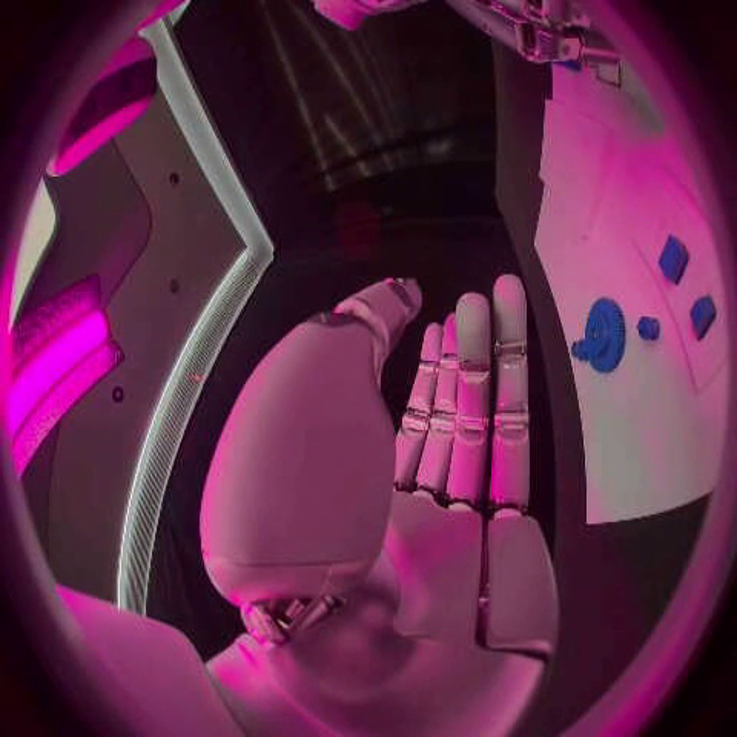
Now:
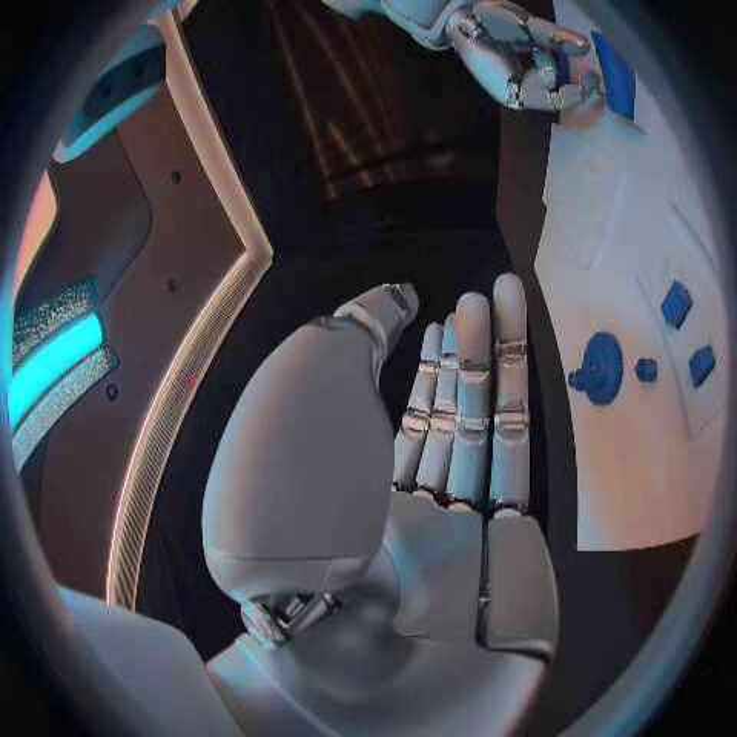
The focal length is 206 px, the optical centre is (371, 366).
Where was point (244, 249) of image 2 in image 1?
[245, 247]
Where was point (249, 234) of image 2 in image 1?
[250, 231]
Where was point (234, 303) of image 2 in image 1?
[236, 301]
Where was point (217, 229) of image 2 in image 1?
[217, 229]
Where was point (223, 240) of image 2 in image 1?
[223, 238]
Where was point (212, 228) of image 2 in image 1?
[212, 227]
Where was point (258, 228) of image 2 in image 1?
[259, 225]
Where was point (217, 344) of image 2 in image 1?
[221, 342]
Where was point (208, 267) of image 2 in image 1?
[209, 267]
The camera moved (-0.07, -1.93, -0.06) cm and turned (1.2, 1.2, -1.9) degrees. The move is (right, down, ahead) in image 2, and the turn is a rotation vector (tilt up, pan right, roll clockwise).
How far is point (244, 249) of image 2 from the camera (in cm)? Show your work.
Match in image 1: (245, 247)
Lens distortion: too large to triangulate
Depth: about 125.7 cm
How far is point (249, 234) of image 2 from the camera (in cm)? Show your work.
Match in image 1: (250, 231)
Lens distortion: too large to triangulate
Depth: about 125.7 cm
